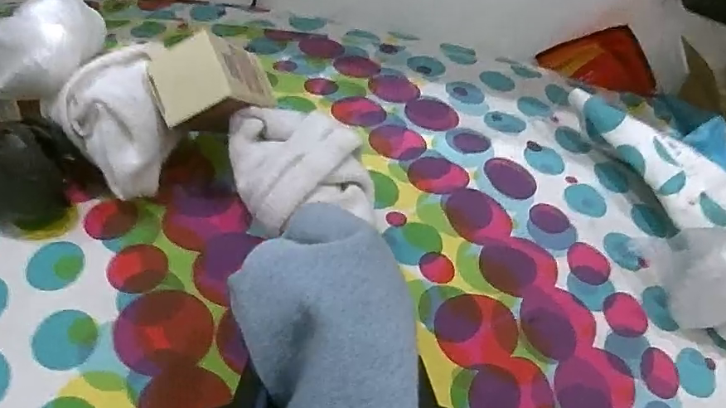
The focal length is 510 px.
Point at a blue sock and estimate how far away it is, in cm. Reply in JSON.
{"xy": [332, 355], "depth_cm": 9.4}
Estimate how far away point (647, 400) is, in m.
0.157
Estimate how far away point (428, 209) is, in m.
0.215
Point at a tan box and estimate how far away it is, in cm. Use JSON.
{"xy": [209, 77], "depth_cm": 17.5}
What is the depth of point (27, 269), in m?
0.171
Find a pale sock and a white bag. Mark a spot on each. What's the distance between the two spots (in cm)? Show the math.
Pale sock: pixel (301, 164), depth: about 18.1 cm
White bag: pixel (38, 43), depth: about 17.5 cm
Gap in the image plane: about 12.3 cm
Depth gap = 18.1 - 17.5 = 0.6 cm
Distance = sqrt(gap in the image plane^2 + depth gap^2) = sqrt(12.3^2 + 0.6^2) = 12.3 cm
